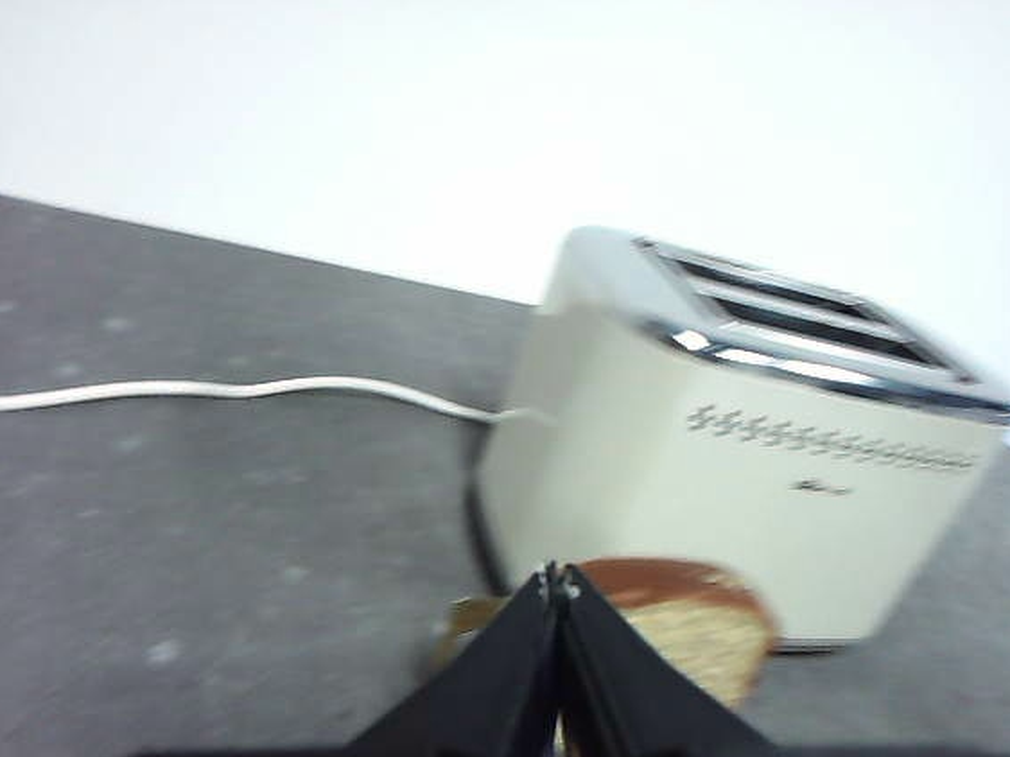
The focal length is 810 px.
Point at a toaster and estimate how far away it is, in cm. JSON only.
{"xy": [759, 463], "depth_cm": 36.9}
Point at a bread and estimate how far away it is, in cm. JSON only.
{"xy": [687, 626], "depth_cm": 24.5}
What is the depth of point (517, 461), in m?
0.419
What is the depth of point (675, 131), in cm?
79.8
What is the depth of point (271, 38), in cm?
66.0
